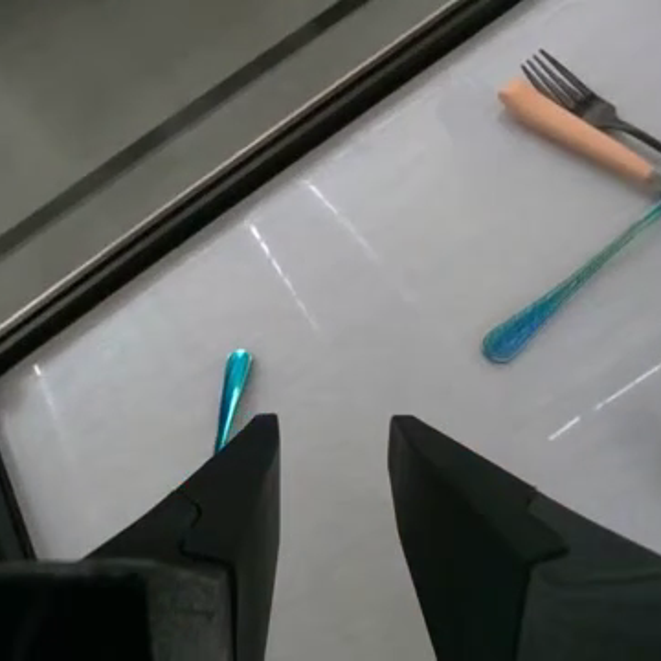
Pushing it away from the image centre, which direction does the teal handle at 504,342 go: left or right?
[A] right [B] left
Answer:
A
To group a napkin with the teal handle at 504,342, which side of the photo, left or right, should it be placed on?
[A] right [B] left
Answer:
A
